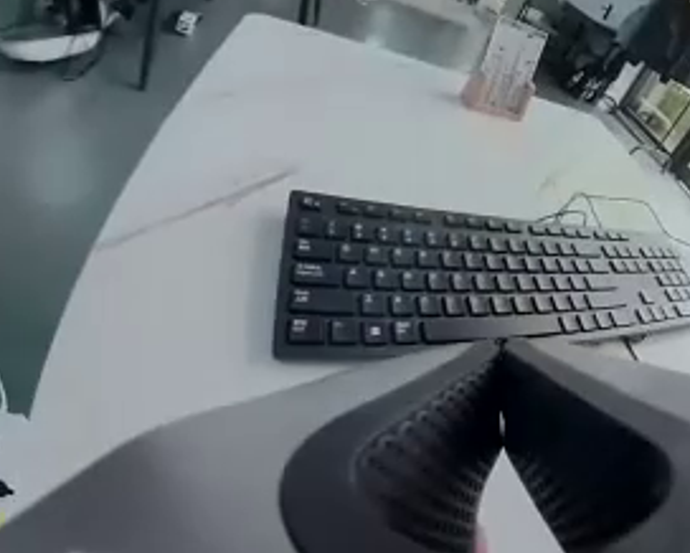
Tell me whether the keyboard at x=473, y=272 is closer to the camera than pixel x=589, y=74.
Yes
Tell me the distance between the camera and pixel x=336, y=270. Answer in millimeters. Number only.
265
From the camera, how far is pixel x=564, y=8? Answer in millimeters. Number only.
2687
How far is the keyboard at x=473, y=272 located from pixel x=442, y=183? Answer in millimeters. Number only.
129
depth check: pixel x=546, y=333 beyond pixel x=156, y=130?
No
farther from camera: pixel x=272, y=11 or pixel x=442, y=183?
pixel x=272, y=11
